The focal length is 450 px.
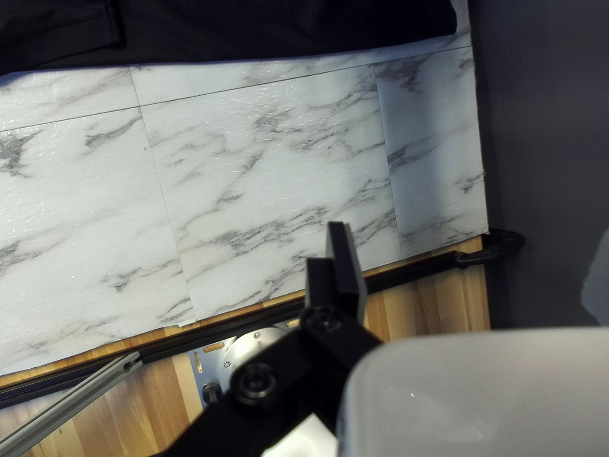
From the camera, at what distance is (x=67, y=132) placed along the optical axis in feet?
1.609

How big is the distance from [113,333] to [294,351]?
50.8 cm

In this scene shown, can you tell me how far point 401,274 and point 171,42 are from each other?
0.431m

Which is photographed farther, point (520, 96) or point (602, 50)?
point (520, 96)

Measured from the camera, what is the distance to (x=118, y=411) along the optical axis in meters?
0.566

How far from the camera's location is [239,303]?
1.931ft

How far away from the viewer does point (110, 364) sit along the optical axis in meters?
0.512

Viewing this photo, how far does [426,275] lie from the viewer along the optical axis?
66.7 cm

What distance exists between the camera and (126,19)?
0.486 meters

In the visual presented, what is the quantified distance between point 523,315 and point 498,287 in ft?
0.202

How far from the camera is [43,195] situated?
0.492 m

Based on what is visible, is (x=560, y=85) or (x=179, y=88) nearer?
(x=179, y=88)

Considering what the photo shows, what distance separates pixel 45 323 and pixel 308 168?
0.374 metres

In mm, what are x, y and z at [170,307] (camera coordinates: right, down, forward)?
(-171, 101, 560)

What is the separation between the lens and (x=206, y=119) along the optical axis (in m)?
0.537

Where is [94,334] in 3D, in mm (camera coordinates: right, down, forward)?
(-258, 130, 534)

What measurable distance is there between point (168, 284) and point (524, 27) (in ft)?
1.855

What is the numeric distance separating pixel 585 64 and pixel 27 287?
0.702 metres

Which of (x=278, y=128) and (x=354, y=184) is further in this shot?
(x=354, y=184)

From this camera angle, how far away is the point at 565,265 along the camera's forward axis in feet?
2.097

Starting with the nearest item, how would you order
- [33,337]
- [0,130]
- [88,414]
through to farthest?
1. [0,130]
2. [33,337]
3. [88,414]

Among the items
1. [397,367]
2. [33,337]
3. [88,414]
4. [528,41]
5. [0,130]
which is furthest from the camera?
[528,41]

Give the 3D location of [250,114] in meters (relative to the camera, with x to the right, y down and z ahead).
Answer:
(-0.068, -0.141, 0.554)
